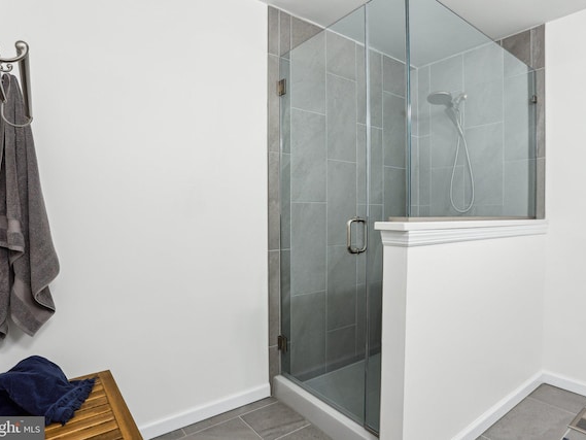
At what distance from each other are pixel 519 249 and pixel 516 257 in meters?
0.06

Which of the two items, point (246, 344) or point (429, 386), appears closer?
point (429, 386)

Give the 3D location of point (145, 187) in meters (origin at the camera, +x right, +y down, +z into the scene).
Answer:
(-0.71, -0.16, 1.80)

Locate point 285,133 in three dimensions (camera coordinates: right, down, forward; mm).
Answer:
(-42, -522, 2242)

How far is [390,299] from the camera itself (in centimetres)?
146

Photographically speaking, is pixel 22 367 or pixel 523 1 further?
pixel 523 1

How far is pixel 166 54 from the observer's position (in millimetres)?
1845

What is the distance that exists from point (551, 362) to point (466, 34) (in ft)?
6.87

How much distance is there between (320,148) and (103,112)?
105 cm

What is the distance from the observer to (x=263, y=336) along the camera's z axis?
2238mm

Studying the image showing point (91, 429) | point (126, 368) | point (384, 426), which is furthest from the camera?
point (126, 368)

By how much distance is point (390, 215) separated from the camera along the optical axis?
161 cm

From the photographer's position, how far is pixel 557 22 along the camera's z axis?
2.30m

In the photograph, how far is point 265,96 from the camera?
2.21 meters

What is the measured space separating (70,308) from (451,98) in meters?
1.95

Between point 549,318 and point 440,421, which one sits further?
point 549,318

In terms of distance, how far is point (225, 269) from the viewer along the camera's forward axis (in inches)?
81.4

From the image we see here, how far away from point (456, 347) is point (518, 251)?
803 mm

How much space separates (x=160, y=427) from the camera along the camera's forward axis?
187 cm

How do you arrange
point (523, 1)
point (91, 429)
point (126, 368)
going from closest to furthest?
point (91, 429) < point (126, 368) < point (523, 1)

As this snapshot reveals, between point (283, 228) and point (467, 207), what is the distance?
1031 mm

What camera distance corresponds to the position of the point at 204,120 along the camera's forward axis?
1.97 meters

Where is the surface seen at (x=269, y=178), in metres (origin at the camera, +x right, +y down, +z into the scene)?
(-0.14, -0.25, 2.23)
